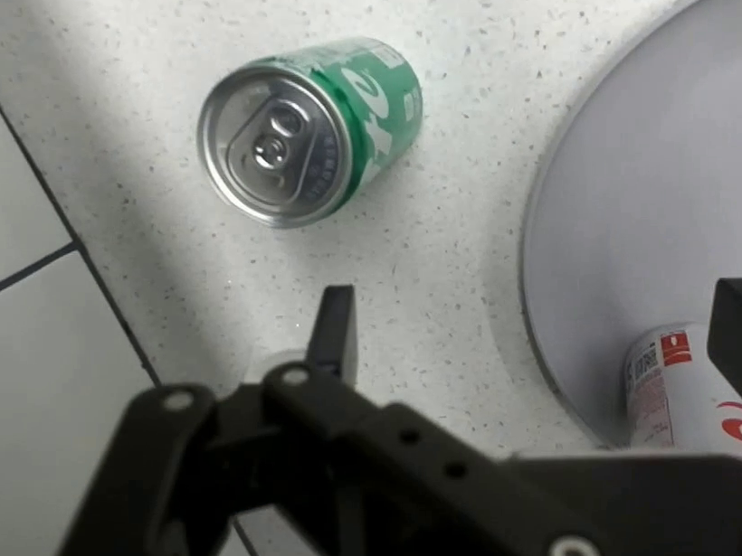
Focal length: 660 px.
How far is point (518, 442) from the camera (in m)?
0.361
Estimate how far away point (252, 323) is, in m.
0.373
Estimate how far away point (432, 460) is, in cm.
8.4
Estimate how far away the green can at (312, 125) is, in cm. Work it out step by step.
Actual size ≈ 5.2 cm
Opposite edges: (259, 60), (363, 188)
Size in the image = sqrt((363 - 259)^2 + (188 - 60)^2) = 165 px
Depth = focal length * actual size / size in the image = 660 * 5.2 / 165 = 20.8 cm
